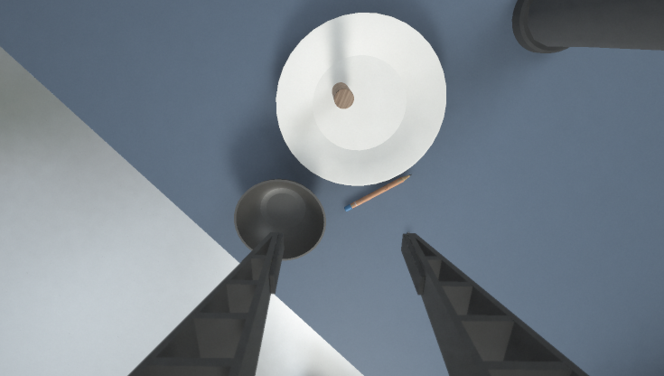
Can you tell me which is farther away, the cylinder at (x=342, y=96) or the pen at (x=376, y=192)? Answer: The pen
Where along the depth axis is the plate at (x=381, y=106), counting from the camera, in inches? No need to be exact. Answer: 18 inches
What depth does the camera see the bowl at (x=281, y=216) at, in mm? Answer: 511 millimeters
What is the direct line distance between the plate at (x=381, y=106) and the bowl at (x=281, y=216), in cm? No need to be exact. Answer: 22 centimeters
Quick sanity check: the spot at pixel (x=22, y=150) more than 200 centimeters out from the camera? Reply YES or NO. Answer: NO
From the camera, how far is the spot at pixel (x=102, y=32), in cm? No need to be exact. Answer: 41 centimeters
